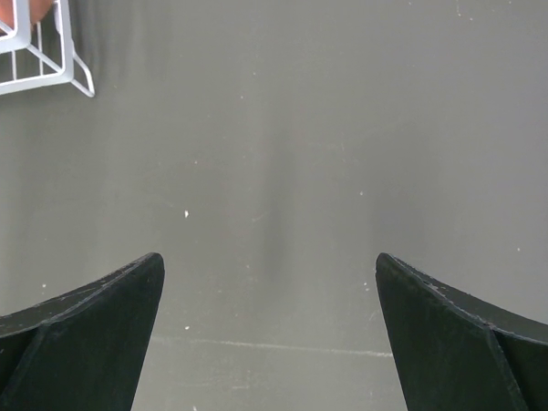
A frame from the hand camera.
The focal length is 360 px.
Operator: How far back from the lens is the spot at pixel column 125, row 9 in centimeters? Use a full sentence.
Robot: As far as I can tell, the spot at pixel column 125, row 9 is 39.0 cm from the camera.
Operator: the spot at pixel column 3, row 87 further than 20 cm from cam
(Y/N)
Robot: Y
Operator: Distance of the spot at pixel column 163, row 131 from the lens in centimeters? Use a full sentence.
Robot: As far as I can tell, the spot at pixel column 163, row 131 is 36.3 cm from the camera.
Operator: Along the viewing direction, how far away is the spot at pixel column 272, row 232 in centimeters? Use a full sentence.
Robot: The range from the camera to the spot at pixel column 272, row 232 is 33.7 cm.
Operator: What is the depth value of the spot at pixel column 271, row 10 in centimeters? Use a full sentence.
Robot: From the viewpoint of this photo, the spot at pixel column 271, row 10 is 37.6 cm away.
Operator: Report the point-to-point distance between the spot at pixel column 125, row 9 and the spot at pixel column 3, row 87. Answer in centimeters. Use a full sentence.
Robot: The actual distance between the spot at pixel column 125, row 9 and the spot at pixel column 3, row 87 is close to 14.8 cm.
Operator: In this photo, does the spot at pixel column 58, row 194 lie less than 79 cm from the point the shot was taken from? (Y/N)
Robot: Y
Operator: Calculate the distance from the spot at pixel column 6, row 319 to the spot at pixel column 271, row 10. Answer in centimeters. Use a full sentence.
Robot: The actual distance between the spot at pixel column 6, row 319 and the spot at pixel column 271, row 10 is close to 37.8 cm.
